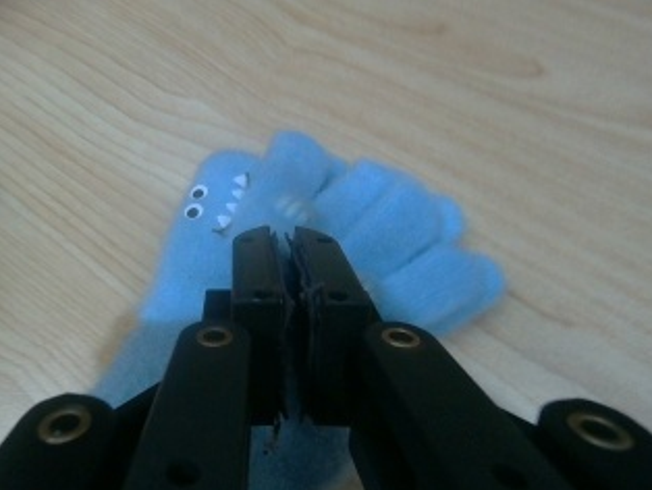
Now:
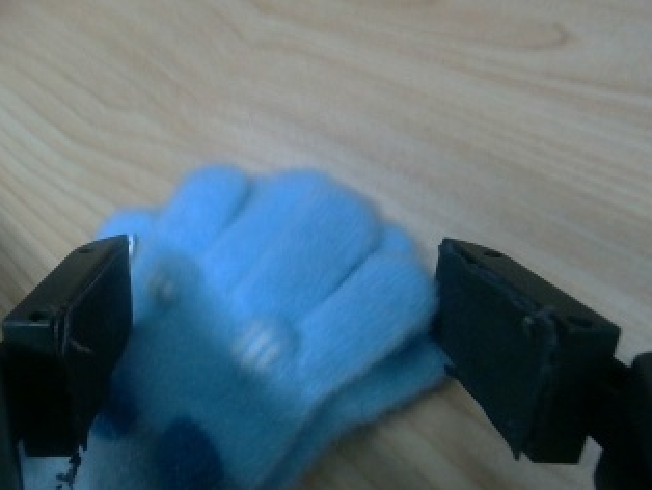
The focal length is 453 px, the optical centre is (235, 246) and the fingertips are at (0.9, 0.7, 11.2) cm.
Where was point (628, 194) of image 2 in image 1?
[591, 187]
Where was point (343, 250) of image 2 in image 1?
[418, 237]
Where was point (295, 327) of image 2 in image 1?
[380, 284]
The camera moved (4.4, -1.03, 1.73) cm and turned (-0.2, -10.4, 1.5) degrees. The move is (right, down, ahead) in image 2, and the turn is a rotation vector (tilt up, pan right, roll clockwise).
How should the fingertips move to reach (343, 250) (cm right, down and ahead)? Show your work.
Match in image 1: (418, 237)
Lens distortion: small
With the camera's turn undone = (418, 237) rotated by (0.2, 10.4, -1.5) degrees = (522, 228)
Parallax in x = 522 - 343 = 179 px
Pixels from centre = 522 - 235 = 287 px
Depth = (focal length * move right - pixels from centre * move ahead) / parallax = (453 * 4.4 - 287 * 1.73) / 179 = (1993.2 - 496.51) / 179 = 1496.69 / 179 = 8.4 cm
Right of the camera = (x - centre x) * depth / focal length = (343 - 235) * 8.4 / 453 = 2.0 cm
Down from the camera = (y - centre y) * depth / focal length = (250 - 246) * 8.4 / 453 = 0.1 cm
From the fingertips = (right, down, depth) - fingertips = (2.0, 0.1, 8.4) - (0.9, 0.7, 11.2) = (1.1, -0.6, -2.8) cm
Between the fingers? maybe
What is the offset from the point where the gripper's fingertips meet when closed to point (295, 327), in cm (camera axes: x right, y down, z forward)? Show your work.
Match in image 1: (380, 284)
Lens distortion: small
With the camera's turn undone = (380, 284) rotated by (0.2, 10.4, -1.5) degrees = (478, 280)
Parallax in x = 478 - 295 = 183 px
Pixels from centre = 478 - 235 = 243 px
Depth = (focal length * move right - pixels from centre * move ahead) / parallax = (453 * 4.4 - 243 * 1.73) / 183 = (1993.2 - 420.39) / 183 = 1572.81 / 183 = 8.6 cm
Right of the camera = (x - centre x) * depth / focal length = (295 - 235) * 8.6 / 453 = 1.1 cm
Down from the camera = (y - centre y) * depth / focal length = (327 - 246) * 8.6 / 453 = 1.5 cm
From the fingertips = (right, down, depth) - fingertips = (1.1, 1.5, 8.6) - (0.9, 0.7, 11.2) = (0.2, 0.8, -2.6) cm
Between the fingers? maybe
